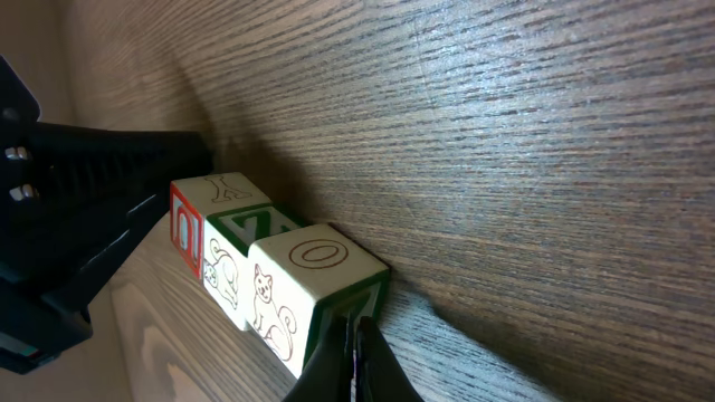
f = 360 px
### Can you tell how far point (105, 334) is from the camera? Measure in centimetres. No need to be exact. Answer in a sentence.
The camera sees point (105, 334) at a depth of 45 centimetres.

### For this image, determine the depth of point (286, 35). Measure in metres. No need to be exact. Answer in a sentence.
The camera is separated from point (286, 35) by 0.12 metres.

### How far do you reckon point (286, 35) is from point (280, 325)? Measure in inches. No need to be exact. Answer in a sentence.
A straight line from point (286, 35) to point (280, 325) would be 4 inches long.

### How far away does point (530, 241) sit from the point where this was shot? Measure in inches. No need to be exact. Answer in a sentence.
In camera coordinates, point (530, 241) has a depth of 3 inches.

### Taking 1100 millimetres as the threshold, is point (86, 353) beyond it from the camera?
no

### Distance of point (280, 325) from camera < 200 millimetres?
yes

